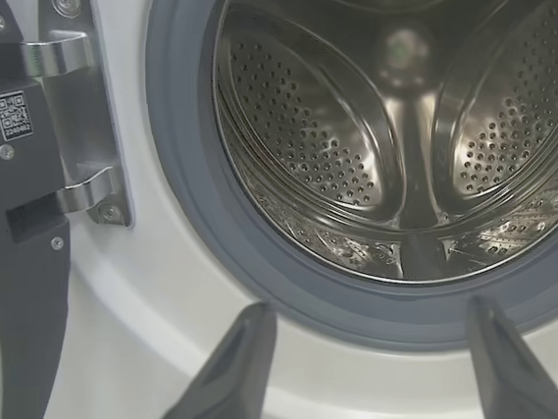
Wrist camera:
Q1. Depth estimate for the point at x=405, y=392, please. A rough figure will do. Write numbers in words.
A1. Fifteen inches.

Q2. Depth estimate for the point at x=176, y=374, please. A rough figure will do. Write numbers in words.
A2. Fifteen inches.

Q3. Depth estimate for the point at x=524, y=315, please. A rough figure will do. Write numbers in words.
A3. Thirteen inches.

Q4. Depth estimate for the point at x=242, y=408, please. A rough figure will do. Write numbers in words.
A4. Three inches.

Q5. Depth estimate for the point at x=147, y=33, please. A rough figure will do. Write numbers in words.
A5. Eleven inches.

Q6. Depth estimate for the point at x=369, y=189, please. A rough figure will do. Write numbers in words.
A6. Twenty-seven inches.

